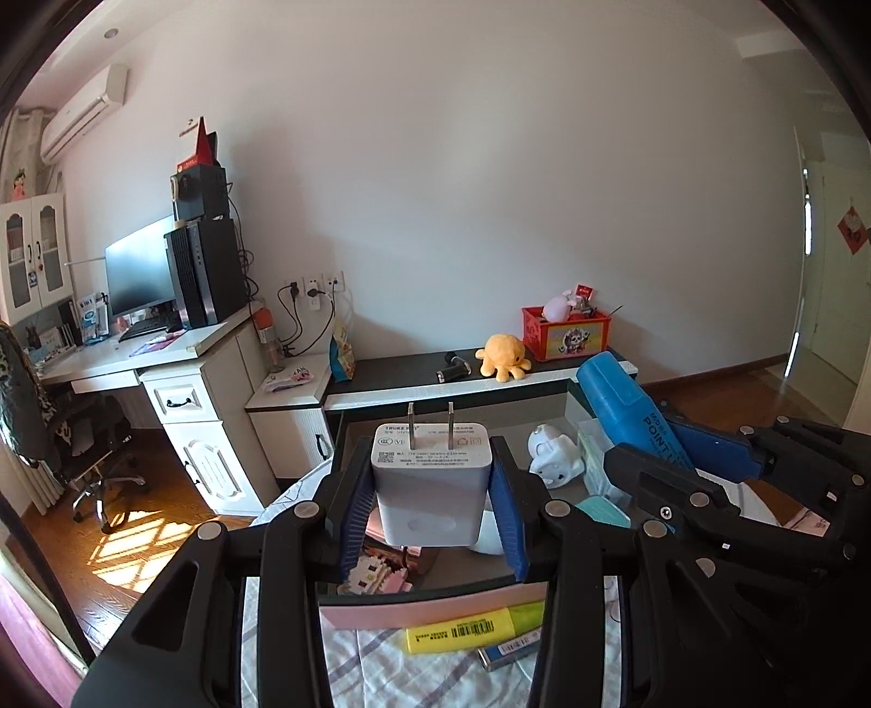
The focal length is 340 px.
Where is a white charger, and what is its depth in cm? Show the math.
Position in the image: (430, 470)
Opposite edges: (374, 474), (489, 474)
Apparent size = 489 − 374 = 115 px
True size ≈ 3.6 cm
Distance from the camera = focal length × true size / apparent size = 340 × 3.6 / 115 = 10.6 cm
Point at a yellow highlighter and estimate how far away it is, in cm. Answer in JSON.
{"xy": [488, 628], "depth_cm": 17.4}
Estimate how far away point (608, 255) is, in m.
1.332
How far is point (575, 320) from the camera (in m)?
1.226
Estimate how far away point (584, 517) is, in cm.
7.2
